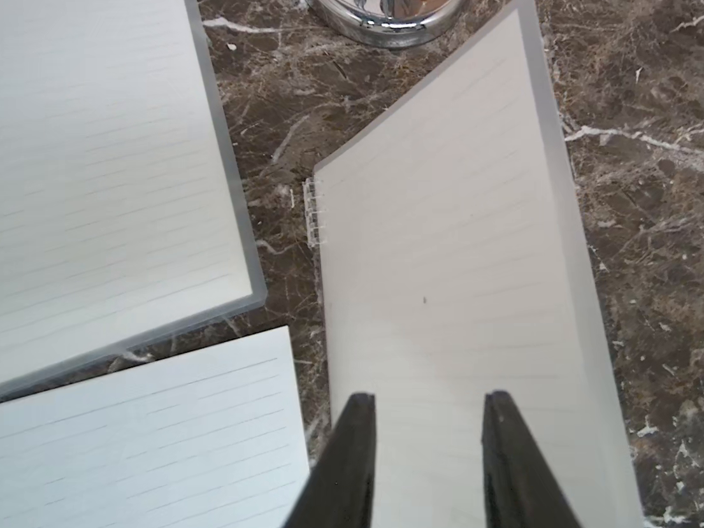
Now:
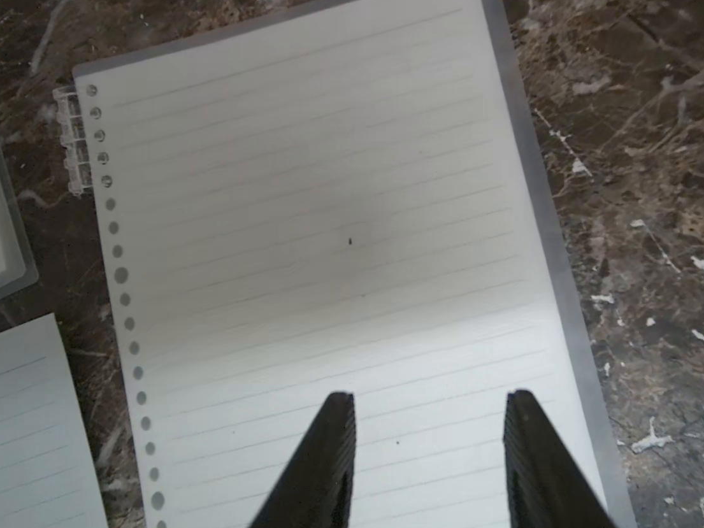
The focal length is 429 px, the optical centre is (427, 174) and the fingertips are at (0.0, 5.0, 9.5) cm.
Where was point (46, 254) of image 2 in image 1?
[272, 286]
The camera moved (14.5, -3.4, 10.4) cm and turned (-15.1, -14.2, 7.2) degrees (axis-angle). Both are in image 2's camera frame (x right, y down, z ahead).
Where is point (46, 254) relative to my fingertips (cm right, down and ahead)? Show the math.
Match in image 1: (272, 286)
Lens distortion: small
Without the rotation = (272, 286) rotated by (15.1, 14.2, -7.2) degrees = (395, 178)
Shift in x = 395 - 46 = 349 px
Pixels from centre = 395 - 427 = -32 px
Depth = (focal length * move right - pixels from centre * move ahead) / shift = (429 * 14.5 - (-32) * 10.4) / 349 = (6220.5 - (-332.8)) / 349 = 6553.3 / 349 = 18.8 cm
Right of the camera: about -16.7 cm
Down from the camera: about 3.3 cm
From the fingertips = (right, down, depth) - fingertips = (-16.7, 3.3, 18.8) - (0.0, 5.0, 9.5) = (-16.7, -1.7, 9.3) cm
Between the fingers? no
